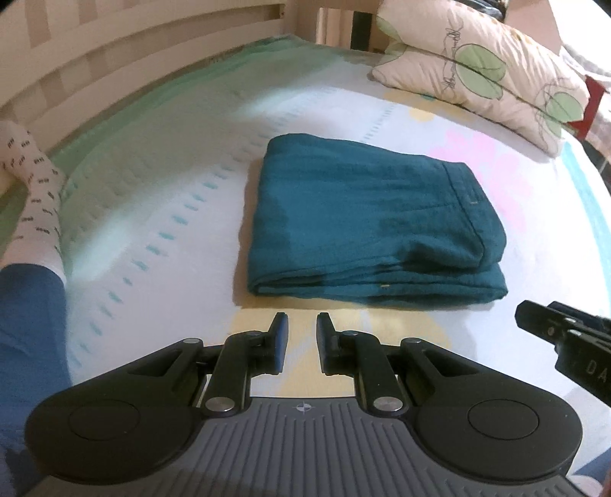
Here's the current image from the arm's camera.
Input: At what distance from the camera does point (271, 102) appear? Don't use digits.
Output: fifty-five centimetres
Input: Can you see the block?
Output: no
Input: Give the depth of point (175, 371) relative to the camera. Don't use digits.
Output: seven centimetres
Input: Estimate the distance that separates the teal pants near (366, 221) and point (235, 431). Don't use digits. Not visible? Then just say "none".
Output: twenty-nine centimetres
